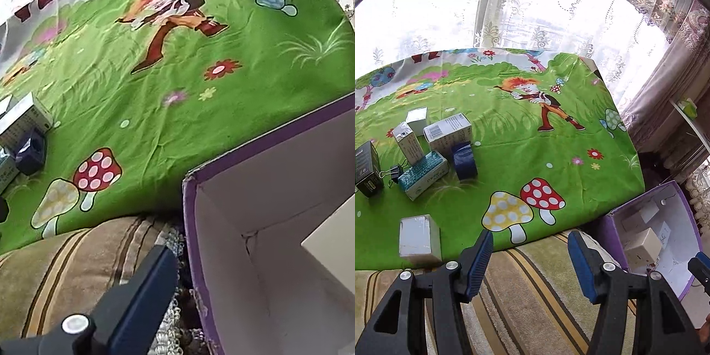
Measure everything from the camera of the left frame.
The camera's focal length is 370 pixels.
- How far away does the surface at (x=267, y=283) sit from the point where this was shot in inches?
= 12.1
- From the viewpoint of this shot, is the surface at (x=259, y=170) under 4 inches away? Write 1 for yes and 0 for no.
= 0
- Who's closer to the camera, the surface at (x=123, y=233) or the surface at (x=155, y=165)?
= surface at (x=123, y=233)
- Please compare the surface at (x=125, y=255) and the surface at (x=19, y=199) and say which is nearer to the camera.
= surface at (x=125, y=255)
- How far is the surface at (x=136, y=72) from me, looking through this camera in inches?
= 16.0
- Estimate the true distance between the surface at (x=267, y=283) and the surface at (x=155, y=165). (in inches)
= 5.5
